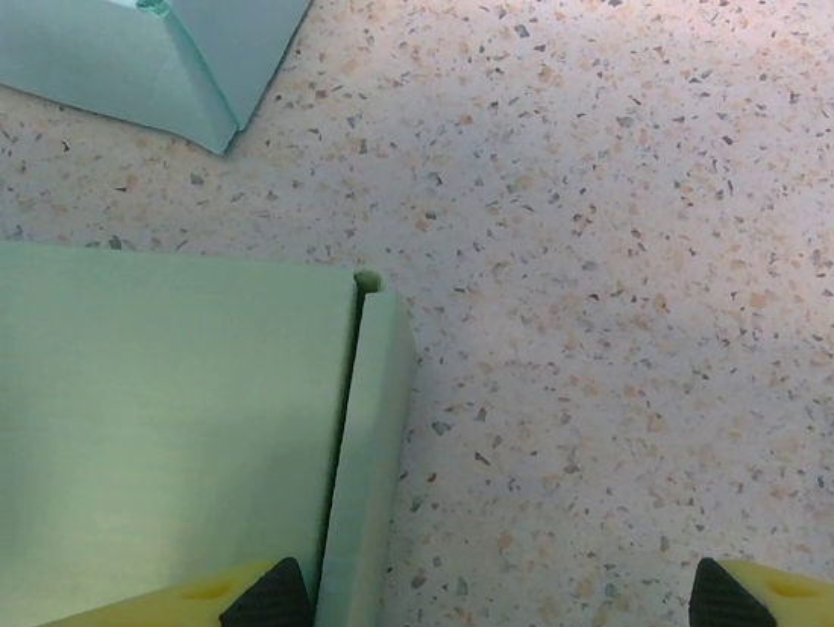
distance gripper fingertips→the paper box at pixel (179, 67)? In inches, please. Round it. 5 inches
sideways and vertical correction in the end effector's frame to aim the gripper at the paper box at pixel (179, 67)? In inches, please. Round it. 3 inches to the left, 3 inches up
